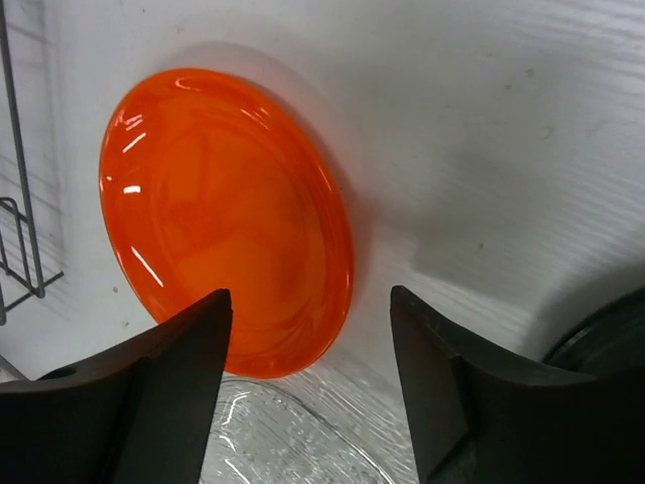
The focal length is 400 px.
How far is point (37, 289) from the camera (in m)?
0.293
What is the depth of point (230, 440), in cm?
27.0
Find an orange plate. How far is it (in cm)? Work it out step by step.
Position in the image: (220, 197)
Edges: (162, 73), (290, 372)
Size in pixels = sqrt((290 - 162)^2 + (372 - 73)^2) = 325 px
Real size ≈ 15.0 cm
Depth = focal length * real size / size in pixels = 400 * 15.0 / 325 = 18.5 cm
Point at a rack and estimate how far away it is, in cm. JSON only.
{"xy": [27, 274], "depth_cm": 30.9}
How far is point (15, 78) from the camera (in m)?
0.242
